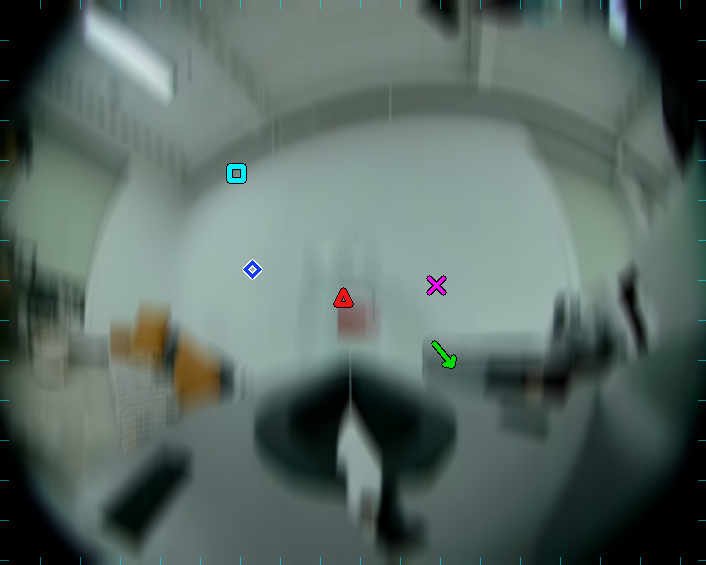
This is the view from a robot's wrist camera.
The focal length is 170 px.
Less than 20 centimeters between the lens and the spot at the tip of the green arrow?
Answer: yes
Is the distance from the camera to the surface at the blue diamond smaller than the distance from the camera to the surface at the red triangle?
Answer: no
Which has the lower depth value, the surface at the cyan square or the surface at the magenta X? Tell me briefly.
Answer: The surface at the magenta X, by the look of it.
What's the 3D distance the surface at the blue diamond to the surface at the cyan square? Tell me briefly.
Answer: Straight line: 130.3 centimeters.
